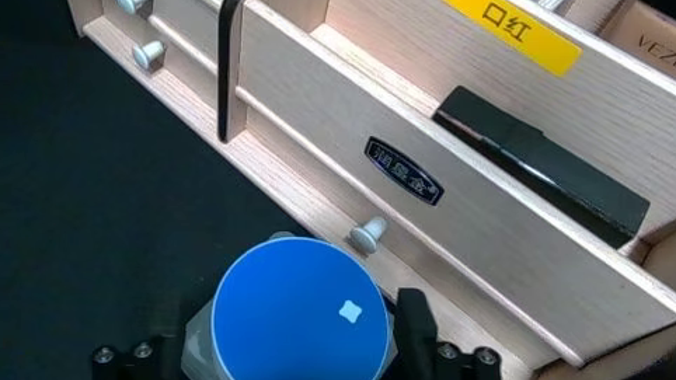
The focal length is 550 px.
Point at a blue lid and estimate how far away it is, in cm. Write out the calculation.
Location: (299, 326)
Opposite edges: (212, 326), (387, 326)
Size in the image = 387 - 212 = 175 px
Actual size ≈ 5.2 cm
Distance from the camera = focal length · actual size / size in the image = 550 · 5.2 / 175 = 16.3 cm
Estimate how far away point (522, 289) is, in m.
0.175
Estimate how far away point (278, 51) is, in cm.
19.7
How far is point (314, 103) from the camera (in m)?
0.198
